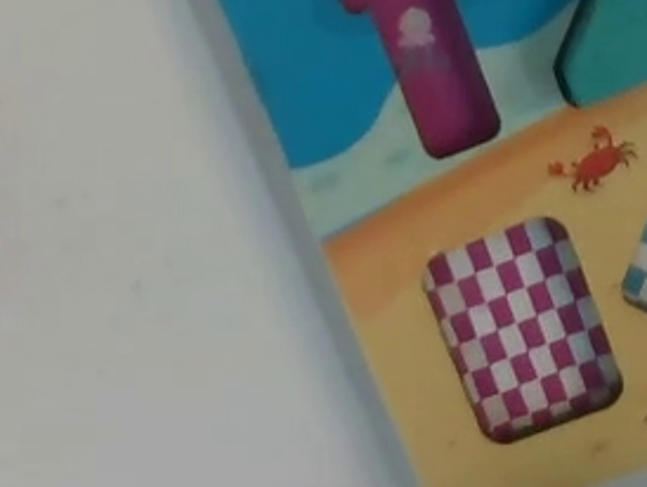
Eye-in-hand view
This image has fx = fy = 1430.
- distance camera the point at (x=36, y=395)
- 10.1 in.
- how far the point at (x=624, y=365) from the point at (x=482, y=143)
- 1.8 in.
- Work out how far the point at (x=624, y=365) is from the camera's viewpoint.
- 9.3 in.
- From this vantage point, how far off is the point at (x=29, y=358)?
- 10.0 in.
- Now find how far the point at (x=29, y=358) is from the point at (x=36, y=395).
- 0.3 in.
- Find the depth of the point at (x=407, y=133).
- 9.0 in.
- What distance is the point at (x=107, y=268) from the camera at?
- 9.8 in.
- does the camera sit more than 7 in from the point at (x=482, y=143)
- Yes.
